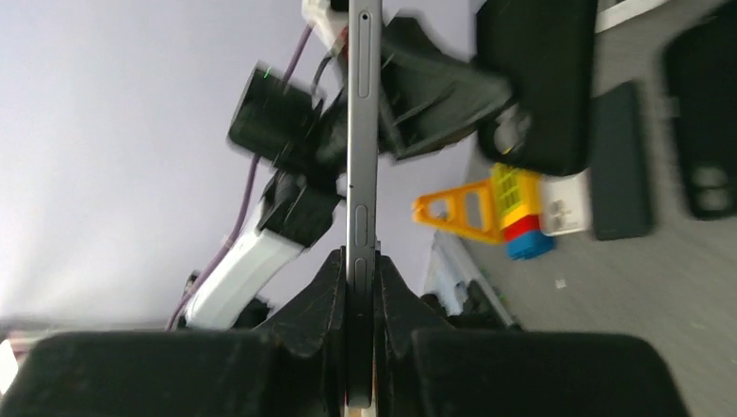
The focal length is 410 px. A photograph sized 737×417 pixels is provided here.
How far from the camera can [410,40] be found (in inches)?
10.63

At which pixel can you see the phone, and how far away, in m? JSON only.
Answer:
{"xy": [363, 127], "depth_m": 0.105}

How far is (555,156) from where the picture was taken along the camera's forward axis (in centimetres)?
20.1

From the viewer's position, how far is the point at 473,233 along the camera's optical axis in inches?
22.47

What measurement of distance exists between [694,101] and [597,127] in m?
0.102

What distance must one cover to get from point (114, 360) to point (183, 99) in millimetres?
751

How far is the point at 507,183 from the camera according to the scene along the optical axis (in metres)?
0.536

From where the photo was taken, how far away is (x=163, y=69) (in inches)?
26.28

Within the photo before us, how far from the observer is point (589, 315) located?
0.426m

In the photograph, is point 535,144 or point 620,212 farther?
point 620,212

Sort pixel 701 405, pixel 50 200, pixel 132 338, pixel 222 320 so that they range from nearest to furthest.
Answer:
pixel 132 338
pixel 701 405
pixel 222 320
pixel 50 200

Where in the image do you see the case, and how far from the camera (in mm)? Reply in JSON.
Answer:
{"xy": [533, 70], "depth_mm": 206}

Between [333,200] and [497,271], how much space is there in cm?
35.7

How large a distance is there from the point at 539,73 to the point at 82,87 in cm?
72.4

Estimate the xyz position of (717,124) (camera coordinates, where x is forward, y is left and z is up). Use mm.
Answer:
(291, -252, 61)

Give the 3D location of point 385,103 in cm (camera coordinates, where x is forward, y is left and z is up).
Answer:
(27.6, -1.2, 7.1)

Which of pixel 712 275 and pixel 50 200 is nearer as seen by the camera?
pixel 712 275

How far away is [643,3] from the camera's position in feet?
1.181

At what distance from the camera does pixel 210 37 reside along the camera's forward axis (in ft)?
2.162
